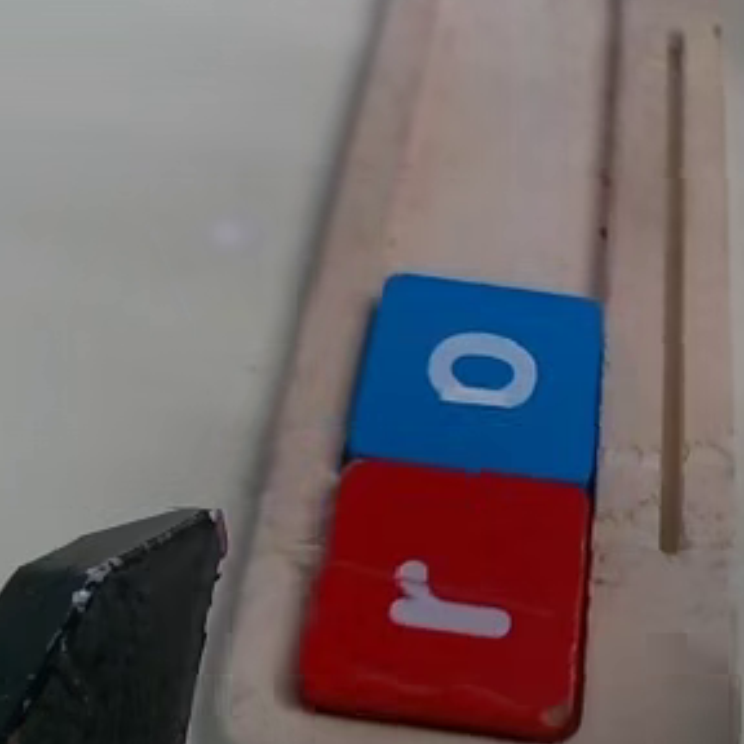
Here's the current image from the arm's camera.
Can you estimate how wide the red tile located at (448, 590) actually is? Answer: The span of the red tile located at (448, 590) from edge to edge is 0.031 metres.
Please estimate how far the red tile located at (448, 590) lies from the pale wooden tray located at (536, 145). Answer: Measured point to point, the red tile located at (448, 590) and the pale wooden tray located at (536, 145) are 0.081 metres apart.
